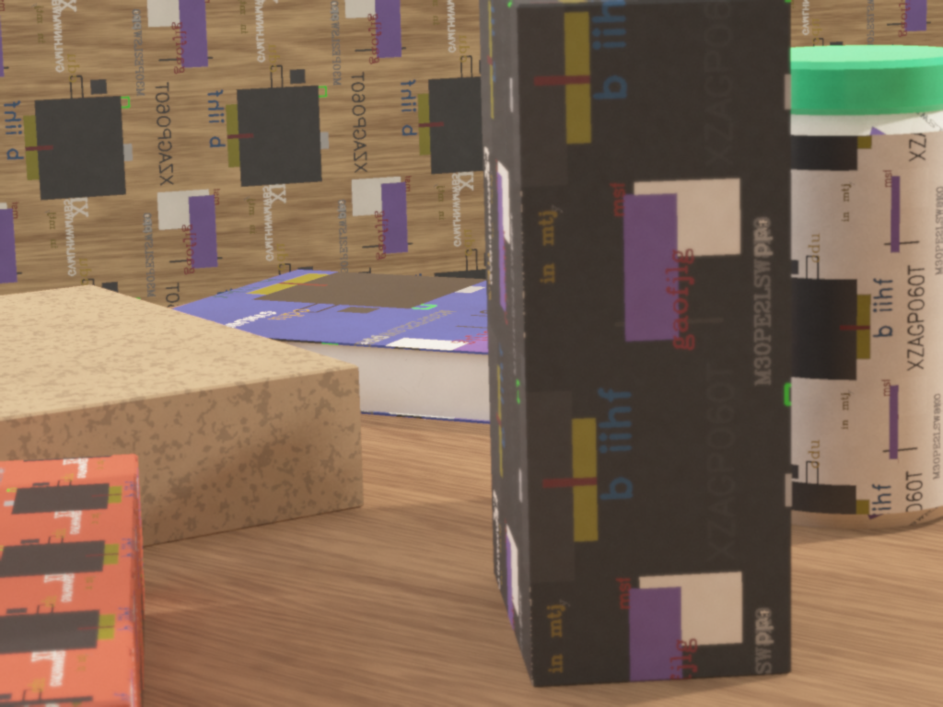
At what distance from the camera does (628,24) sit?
52.9 cm

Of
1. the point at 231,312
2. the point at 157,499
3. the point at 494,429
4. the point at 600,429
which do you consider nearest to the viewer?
the point at 600,429

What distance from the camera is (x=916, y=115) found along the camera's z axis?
664 millimetres

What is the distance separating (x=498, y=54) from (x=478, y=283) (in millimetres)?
400

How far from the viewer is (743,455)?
1.806ft

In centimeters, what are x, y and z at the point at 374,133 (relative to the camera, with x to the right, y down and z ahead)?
(-16.4, -37.1, 402.3)

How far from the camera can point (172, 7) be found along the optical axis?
3.875 m

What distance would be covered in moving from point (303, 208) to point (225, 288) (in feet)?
0.618

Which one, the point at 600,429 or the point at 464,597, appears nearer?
the point at 600,429

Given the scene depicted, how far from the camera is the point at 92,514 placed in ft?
1.893

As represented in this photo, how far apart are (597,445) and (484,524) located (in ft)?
0.524

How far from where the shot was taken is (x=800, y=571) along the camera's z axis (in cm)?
64.6

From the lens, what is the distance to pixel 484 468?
77.0 centimetres

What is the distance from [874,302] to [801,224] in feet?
0.098

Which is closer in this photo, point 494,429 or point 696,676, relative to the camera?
point 696,676

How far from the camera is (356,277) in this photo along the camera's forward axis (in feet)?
3.262

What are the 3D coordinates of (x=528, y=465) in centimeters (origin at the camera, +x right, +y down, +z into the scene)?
(1.3, 2.6, 54.7)

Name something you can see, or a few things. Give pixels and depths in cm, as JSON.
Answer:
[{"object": "jar", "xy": [867, 285], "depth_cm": 66.6}]
